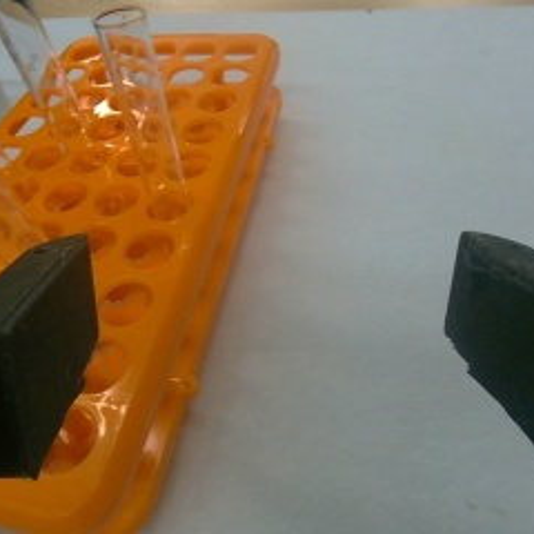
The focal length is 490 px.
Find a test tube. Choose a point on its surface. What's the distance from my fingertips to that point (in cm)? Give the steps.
Where the fingertips would meet: pixel (275, 295), depth: about 11.2 cm
Test tube: pixel (121, 25), depth: about 13.4 cm
Forward = object depth - fingertip depth = 13.4 - 11.2 = 2.2 cm
Right of the fingertips: about -4.1 cm
Down from the fingertips: about -7.4 cm
Straight-line distance = sqrt(forward^2 + right^2 + down^2) = sqrt(2.2^2 + (-4.1)^2 + (-7.4)^2) = 8.7 cm
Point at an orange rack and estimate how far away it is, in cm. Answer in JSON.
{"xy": [161, 259], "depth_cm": 17.1}
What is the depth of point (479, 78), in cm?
28.8
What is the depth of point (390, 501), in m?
0.152
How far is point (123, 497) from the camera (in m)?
0.126
